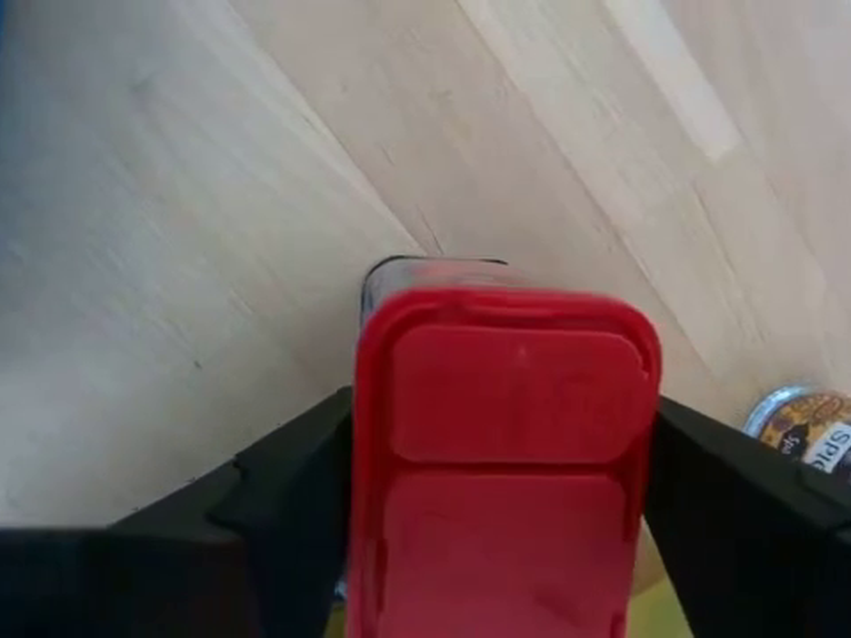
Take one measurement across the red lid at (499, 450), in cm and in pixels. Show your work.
Actual size: about 4.5 cm
Endpoints: (353, 445), (647, 456)
Apparent size = sqrt((647 - 353)^2 + (456 - 445)^2) = 294 px
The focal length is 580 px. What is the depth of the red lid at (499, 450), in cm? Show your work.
Distance = focal length * actual size / apparent size = 580 * 4.5 / 294 = 8.9 cm
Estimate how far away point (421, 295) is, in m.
0.083
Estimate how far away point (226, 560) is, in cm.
5.3
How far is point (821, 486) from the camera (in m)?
0.068
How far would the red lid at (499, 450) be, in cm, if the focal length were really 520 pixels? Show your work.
Distance = focal length * actual size / apparent size = 520 * 4.5 / 294 = 8.0 cm
